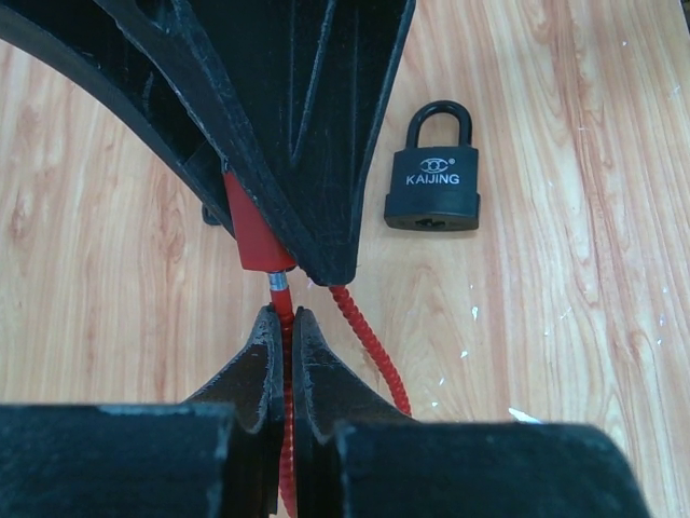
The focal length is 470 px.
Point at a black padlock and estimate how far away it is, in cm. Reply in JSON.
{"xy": [433, 199], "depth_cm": 28.1}
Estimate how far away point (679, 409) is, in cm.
23.6
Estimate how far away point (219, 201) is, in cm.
13.2
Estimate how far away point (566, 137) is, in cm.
28.8
